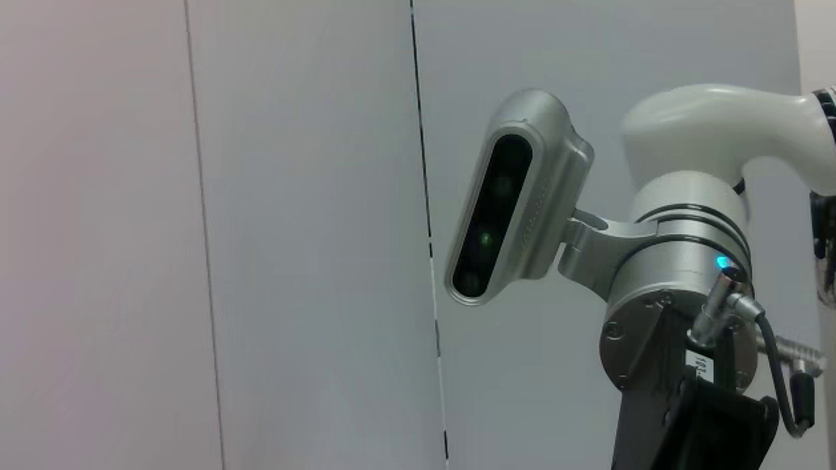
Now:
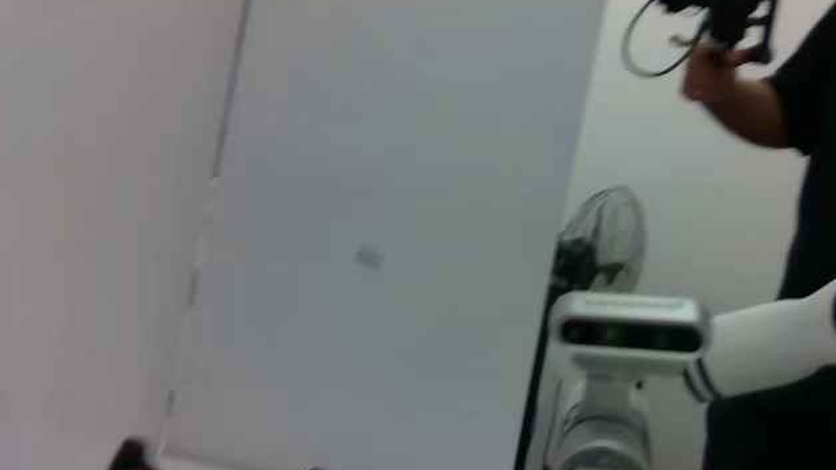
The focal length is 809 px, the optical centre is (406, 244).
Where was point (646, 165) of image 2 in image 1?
out of view
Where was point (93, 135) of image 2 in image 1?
[329, 205]
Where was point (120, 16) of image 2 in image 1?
[326, 91]
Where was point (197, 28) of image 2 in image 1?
[392, 81]
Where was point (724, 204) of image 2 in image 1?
out of view
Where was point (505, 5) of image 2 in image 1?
out of view
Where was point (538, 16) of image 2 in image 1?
out of view
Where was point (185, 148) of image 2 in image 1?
[408, 196]
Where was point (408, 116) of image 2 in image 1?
[616, 103]
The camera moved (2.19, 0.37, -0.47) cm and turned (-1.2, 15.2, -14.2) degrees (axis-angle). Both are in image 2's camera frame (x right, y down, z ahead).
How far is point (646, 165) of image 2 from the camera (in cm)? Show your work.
In image 1: out of view, so can't triangulate
Depth ≈ 254.9 cm
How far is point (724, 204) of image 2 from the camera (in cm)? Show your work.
In image 1: out of view, so can't triangulate
Depth ≈ 251.0 cm
